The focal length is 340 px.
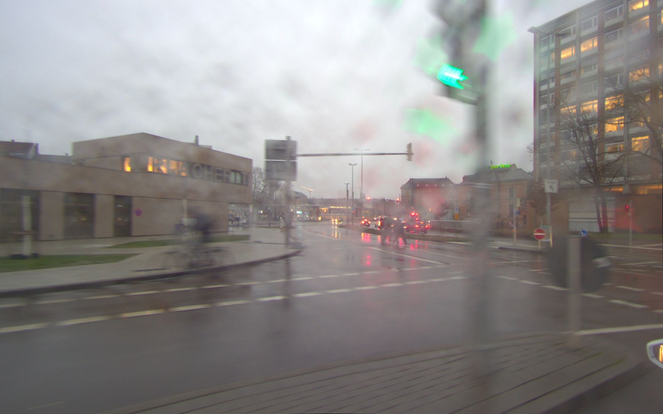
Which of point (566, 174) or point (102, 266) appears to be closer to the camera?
point (102, 266)

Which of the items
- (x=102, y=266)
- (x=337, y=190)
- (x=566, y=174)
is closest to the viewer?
(x=102, y=266)

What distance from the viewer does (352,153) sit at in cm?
2116

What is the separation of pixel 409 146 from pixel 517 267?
9296 mm

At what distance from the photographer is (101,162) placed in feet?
90.4

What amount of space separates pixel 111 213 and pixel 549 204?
2819 cm

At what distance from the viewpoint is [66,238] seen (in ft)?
64.9

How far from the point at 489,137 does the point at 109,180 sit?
26.5m

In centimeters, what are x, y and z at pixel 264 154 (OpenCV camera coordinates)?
(-416, -319, 2025)

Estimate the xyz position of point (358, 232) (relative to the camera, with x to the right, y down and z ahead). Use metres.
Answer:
(5.49, 4.87, 76.02)

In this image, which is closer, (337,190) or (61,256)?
(61,256)

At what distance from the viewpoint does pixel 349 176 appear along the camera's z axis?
76.1 m

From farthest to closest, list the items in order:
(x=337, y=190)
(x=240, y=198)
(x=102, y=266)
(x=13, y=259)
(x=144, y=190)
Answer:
(x=337, y=190)
(x=240, y=198)
(x=144, y=190)
(x=13, y=259)
(x=102, y=266)

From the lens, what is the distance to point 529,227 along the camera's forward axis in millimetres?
18425

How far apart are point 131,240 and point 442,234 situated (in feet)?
75.1

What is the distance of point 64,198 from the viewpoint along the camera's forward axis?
2125 cm

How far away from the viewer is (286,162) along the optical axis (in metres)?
20.0

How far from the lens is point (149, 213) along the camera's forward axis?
2609 cm

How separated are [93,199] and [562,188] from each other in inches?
1145

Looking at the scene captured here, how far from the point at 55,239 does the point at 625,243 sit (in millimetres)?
39335

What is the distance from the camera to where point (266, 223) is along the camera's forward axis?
58.9 m

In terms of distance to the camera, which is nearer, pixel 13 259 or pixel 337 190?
pixel 13 259

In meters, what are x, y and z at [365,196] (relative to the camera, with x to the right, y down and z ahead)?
(7.14, -2.77, 76.09)
